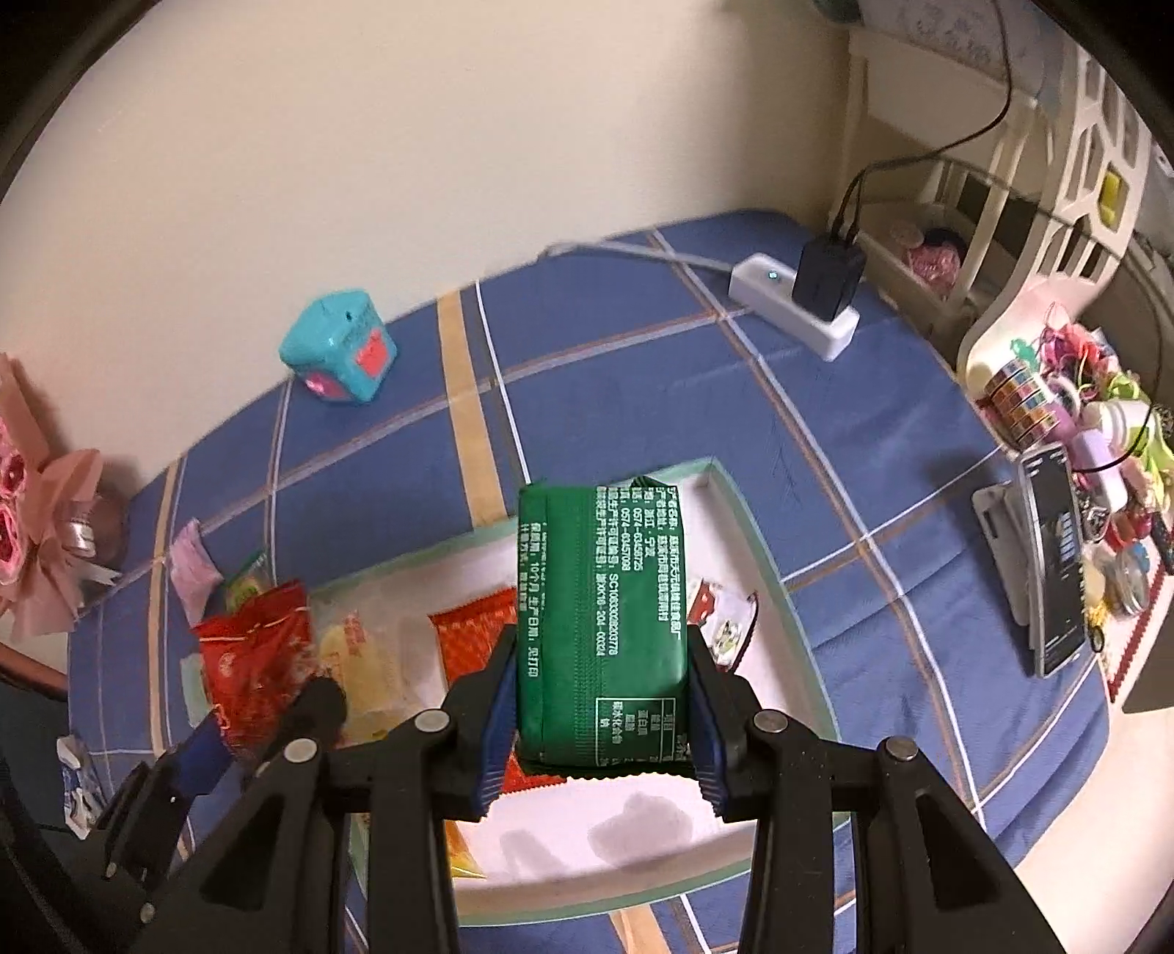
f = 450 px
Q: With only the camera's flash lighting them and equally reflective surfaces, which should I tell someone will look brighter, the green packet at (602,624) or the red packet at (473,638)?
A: the green packet
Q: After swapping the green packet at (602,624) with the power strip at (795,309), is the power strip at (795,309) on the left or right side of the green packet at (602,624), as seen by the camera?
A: left
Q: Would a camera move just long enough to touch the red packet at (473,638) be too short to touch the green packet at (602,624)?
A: no
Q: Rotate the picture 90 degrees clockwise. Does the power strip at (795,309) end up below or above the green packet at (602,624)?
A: below
